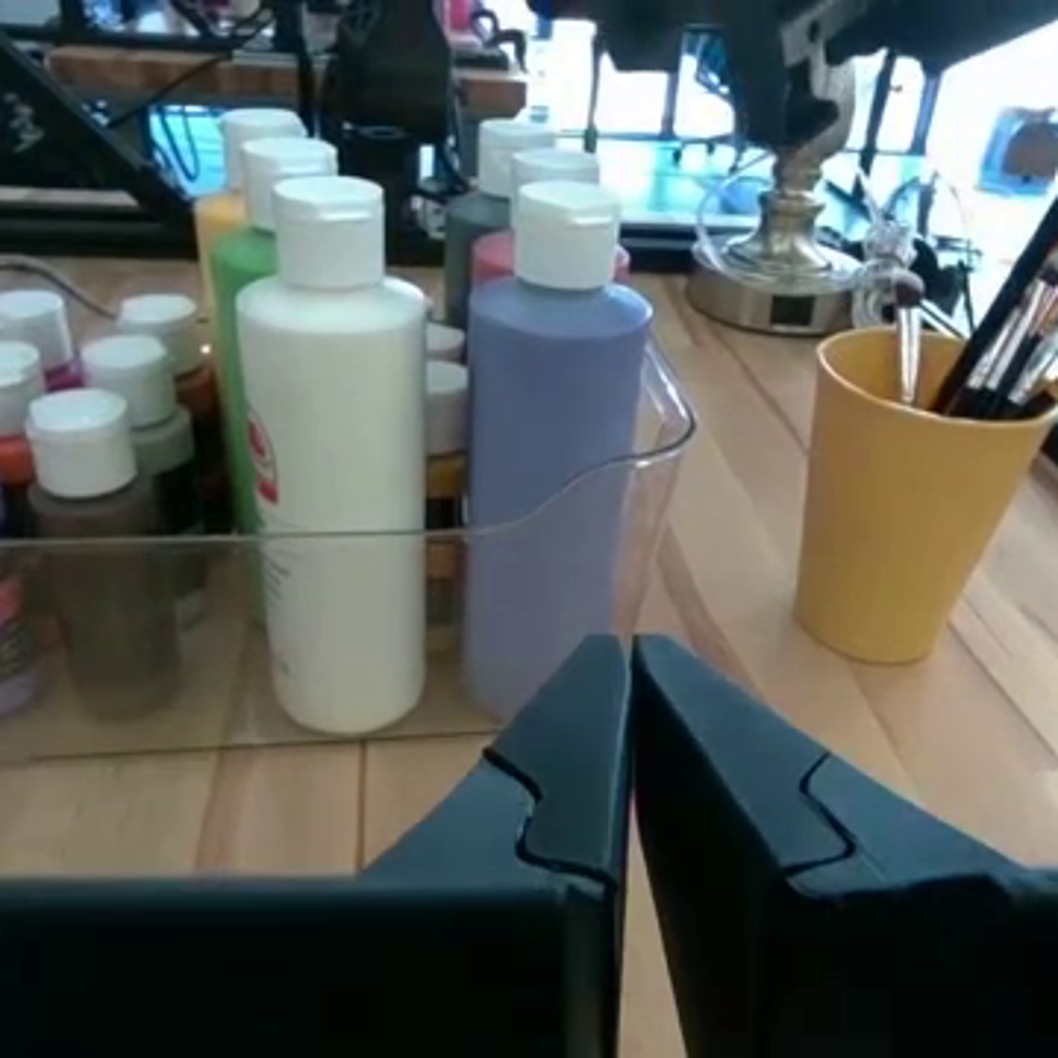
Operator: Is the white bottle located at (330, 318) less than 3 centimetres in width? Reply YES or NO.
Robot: NO
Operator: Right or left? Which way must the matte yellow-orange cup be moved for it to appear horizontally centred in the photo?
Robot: left
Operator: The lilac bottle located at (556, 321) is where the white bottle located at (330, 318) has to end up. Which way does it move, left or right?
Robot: right
